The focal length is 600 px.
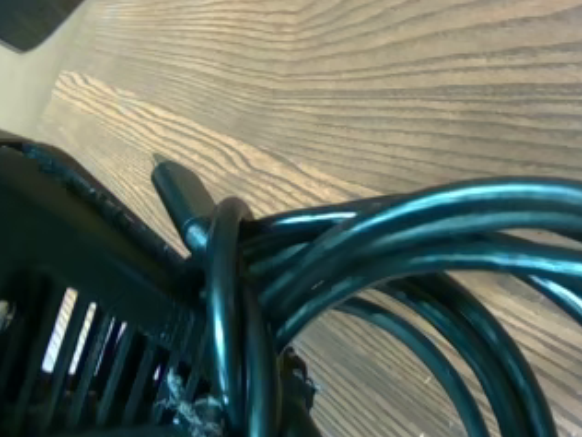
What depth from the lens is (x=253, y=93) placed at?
0.420m

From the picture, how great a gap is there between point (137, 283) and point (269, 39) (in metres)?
0.351

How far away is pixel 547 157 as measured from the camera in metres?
0.246

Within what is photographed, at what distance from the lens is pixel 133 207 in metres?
0.502

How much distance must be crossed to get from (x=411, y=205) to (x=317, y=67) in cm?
28.8

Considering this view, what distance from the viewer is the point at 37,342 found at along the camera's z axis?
10.5 centimetres

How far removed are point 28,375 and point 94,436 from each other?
17 mm

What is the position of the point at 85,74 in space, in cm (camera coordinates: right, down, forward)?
(-24.7, -17.3, 70.5)

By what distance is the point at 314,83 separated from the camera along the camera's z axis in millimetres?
373

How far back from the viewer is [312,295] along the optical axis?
0.108 m

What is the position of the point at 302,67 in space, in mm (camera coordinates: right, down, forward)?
(7, -98, 387)

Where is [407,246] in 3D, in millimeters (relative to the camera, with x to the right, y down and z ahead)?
(20, 5, 104)

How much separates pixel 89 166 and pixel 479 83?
0.436 m

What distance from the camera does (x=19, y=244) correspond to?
0.096 metres

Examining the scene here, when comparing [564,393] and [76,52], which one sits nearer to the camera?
[564,393]

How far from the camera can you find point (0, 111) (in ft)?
2.545

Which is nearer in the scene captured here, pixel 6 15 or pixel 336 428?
pixel 6 15

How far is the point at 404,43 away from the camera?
12.84 inches

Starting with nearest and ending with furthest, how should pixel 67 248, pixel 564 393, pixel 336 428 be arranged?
pixel 67 248, pixel 564 393, pixel 336 428

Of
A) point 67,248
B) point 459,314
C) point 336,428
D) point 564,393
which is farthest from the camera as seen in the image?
point 336,428

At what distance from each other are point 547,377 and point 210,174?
272mm

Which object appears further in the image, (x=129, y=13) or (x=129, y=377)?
(x=129, y=13)
